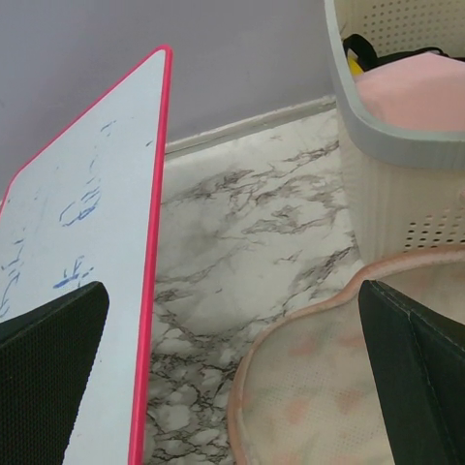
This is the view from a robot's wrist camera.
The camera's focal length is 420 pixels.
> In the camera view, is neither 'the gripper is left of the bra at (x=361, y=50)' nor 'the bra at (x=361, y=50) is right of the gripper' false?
yes
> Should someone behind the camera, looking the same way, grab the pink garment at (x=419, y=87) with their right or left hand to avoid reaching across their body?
right
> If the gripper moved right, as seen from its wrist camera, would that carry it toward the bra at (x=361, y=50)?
yes
